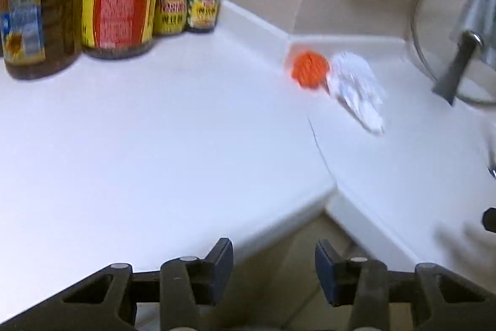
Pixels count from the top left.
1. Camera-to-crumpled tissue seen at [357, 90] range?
421 mm
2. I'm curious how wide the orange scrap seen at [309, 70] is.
56 mm
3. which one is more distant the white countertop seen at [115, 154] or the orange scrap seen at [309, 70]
the orange scrap
